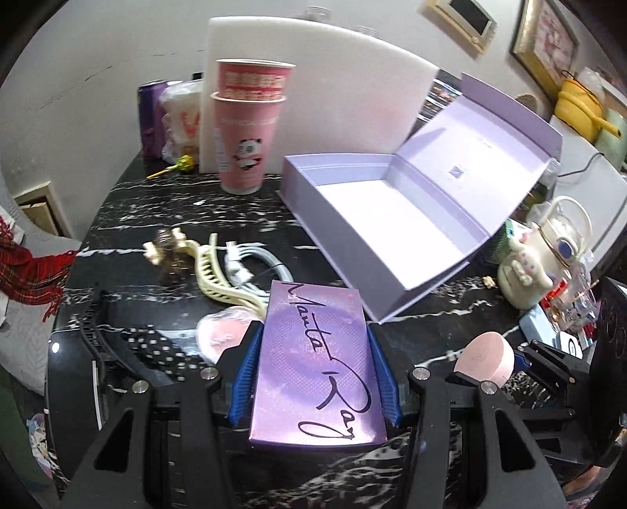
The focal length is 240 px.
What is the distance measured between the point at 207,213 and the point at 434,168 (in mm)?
354

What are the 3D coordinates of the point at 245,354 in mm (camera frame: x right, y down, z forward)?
(-27, 36, 90)

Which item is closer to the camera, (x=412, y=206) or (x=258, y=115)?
(x=258, y=115)

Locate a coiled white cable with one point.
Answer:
[255,266]

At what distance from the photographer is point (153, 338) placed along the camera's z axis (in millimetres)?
164

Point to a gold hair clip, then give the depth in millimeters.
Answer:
(165, 247), 182 millimeters

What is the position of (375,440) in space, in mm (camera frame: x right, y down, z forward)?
(23, 64, 69)

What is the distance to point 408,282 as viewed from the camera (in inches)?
10.45

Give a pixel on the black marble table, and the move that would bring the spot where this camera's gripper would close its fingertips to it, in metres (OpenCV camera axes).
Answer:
[165,204], offset (-0.194, -0.115, 0.136)

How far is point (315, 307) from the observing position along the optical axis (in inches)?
4.73

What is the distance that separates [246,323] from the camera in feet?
0.611

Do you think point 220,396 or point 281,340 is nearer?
point 220,396

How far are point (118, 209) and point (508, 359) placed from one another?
443 mm

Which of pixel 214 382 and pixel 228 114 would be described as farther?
pixel 228 114

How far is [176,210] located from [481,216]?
427 mm

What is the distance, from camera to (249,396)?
8.2 centimetres

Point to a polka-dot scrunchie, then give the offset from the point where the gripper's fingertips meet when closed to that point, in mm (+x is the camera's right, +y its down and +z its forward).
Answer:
(161, 352), offset (-123, 37, 28)

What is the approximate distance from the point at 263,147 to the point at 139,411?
0.284 metres

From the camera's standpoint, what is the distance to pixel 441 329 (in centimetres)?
23.5

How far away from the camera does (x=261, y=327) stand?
109 mm

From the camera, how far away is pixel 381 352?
0.092m
